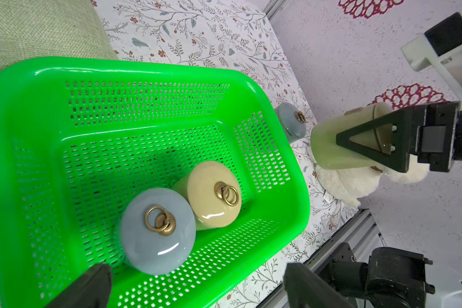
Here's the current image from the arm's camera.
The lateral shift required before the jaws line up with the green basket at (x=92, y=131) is 6.2 in to the left.
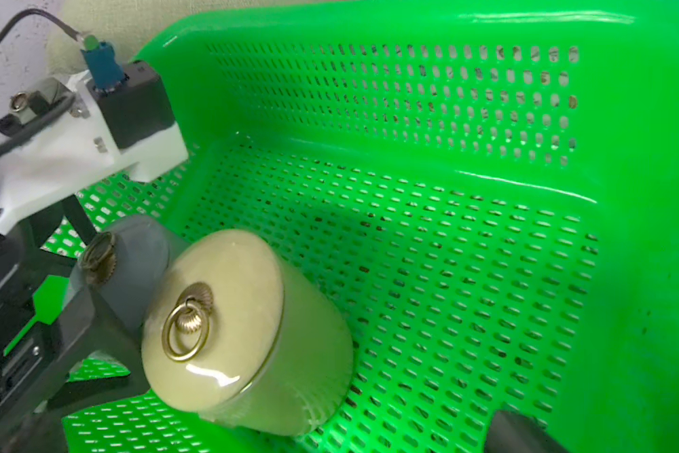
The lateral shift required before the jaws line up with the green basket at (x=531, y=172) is 5.4 in to the right.
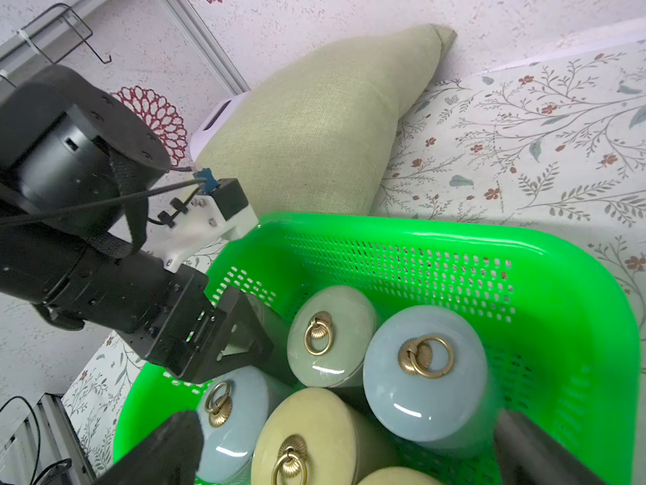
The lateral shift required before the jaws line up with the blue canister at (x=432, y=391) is 1.9 in to the right.
